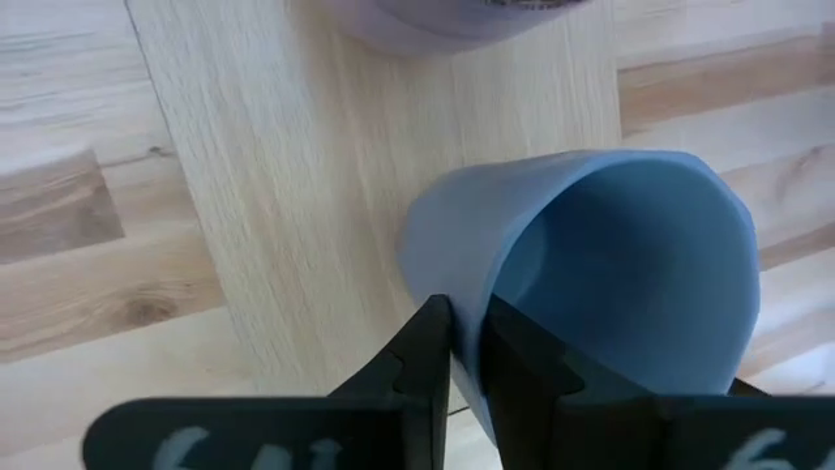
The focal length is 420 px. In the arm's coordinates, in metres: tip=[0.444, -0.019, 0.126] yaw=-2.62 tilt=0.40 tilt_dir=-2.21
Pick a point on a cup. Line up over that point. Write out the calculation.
Cup: at (604, 236)
Going straight down, the gripper lands at: (376, 247)
Gap right in the image ≈ 0.074 m
Gap up in the image ≈ 0.009 m
Image right, in the arm's axes = (cos(yaw), sin(yaw)) = (cos(-2.62), sin(-2.62)) = (-0.867, -0.498)
Image up, in the arm's axes = (-sin(yaw), cos(yaw)) = (0.498, -0.867)
Move = gap right × image right + gap up × image up = 0.074 × (-0.867, -0.498) + 0.009 × (0.498, -0.867) = (-0.060, -0.045) m
New position = tip + move = (0.444, -0.019) + (-0.060, -0.045) = (0.384, -0.064) m
Distance to move = √((-0.060)² + (-0.045)²) = 0.075 m
Already lined up (within 0.02 m)? 0.075 ≥ 0.02, so no
